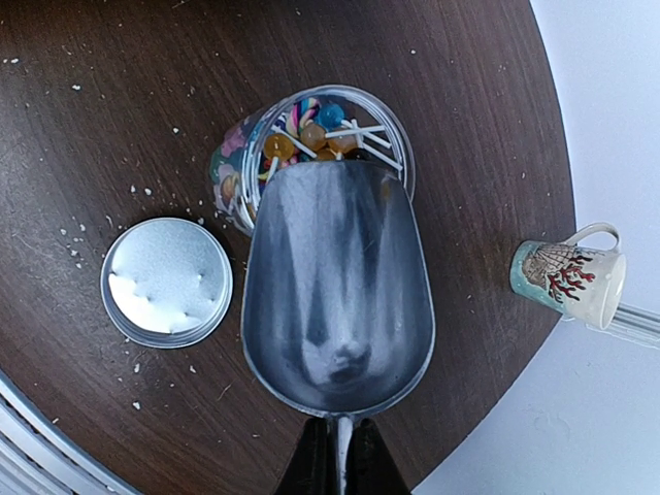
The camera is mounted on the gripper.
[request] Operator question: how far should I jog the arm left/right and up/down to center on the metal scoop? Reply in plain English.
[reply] The offset is 0.0 cm left and 3.0 cm up.
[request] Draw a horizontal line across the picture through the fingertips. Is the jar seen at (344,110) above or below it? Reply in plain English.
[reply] The jar seen at (344,110) appears above the fingertips in the picture.
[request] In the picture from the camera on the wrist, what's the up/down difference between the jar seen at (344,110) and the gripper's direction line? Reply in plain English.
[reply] It's 8.2 cm up.
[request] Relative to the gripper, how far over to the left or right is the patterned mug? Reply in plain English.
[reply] Roughly 26.8 cm right for the patterned mug.
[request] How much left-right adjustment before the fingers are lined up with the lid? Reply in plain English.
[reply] Best guess: 11.1 cm left.
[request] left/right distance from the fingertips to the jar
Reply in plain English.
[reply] 0.3 cm right, roughly.
